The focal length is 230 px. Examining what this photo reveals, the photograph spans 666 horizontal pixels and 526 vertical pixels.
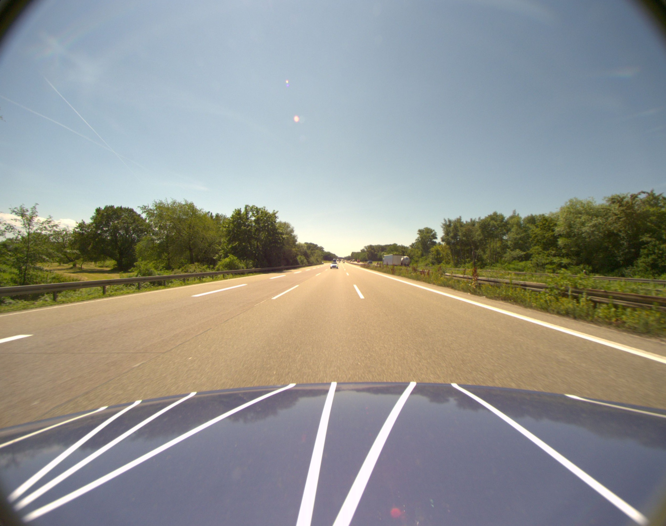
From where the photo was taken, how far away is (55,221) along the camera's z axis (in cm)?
2262

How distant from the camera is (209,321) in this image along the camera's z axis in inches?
266

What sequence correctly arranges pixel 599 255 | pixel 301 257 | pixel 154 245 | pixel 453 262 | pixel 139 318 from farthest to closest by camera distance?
pixel 301 257
pixel 453 262
pixel 154 245
pixel 599 255
pixel 139 318

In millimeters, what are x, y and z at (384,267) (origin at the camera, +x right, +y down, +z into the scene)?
(8405, 356, 39067)

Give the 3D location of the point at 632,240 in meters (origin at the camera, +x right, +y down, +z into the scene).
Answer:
(31.67, -2.67, 24.87)

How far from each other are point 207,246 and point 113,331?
50.0m

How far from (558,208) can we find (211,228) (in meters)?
58.8

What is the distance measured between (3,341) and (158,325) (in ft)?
9.14

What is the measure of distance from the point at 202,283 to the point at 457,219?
5991 centimetres

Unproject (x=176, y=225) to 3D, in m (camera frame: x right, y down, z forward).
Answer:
(-29.09, -7.37, 43.12)

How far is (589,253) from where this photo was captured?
28.9 metres

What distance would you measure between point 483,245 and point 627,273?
80.6ft

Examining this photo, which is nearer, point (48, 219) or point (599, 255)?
point (48, 219)

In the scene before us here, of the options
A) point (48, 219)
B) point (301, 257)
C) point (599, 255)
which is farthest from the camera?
point (301, 257)

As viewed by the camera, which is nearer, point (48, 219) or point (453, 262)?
point (48, 219)

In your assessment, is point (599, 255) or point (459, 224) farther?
point (459, 224)

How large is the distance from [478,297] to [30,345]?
14.1 metres

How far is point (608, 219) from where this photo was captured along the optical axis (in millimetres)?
26875

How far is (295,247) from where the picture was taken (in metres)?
68.2

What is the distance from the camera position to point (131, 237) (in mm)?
67010

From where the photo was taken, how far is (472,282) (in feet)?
39.4

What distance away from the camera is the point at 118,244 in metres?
69.9

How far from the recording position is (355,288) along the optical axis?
1465 centimetres
